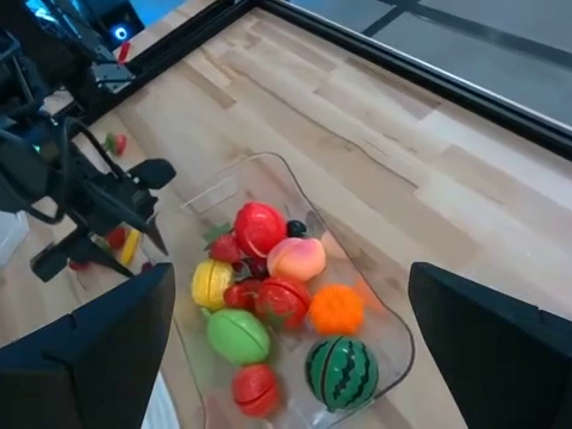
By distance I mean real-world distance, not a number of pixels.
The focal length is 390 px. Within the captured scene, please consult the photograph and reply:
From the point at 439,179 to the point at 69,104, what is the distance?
0.68 m

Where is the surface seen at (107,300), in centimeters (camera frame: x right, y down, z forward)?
(-3.7, 1.8, 7.8)

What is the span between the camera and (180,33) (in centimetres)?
76.5

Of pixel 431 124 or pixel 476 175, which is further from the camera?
pixel 431 124

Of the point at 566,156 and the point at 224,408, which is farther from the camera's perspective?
the point at 566,156

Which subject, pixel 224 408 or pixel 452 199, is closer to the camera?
pixel 224 408

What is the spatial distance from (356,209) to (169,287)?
38.6cm

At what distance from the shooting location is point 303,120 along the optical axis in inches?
22.31

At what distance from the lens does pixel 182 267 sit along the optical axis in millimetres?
482

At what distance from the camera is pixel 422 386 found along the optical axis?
352 millimetres

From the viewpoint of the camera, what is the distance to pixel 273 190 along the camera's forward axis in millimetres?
513

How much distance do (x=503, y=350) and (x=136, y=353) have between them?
0.07m

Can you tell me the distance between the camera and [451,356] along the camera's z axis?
0.09 m

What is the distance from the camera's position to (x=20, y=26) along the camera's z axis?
0.53m

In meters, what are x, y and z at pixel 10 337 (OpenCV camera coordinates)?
(-0.364, 0.163, 0.490)

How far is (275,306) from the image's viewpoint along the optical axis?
1.221ft

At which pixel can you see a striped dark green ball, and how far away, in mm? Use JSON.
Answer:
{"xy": [341, 371], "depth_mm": 315}

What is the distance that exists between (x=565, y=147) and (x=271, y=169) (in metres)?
0.34
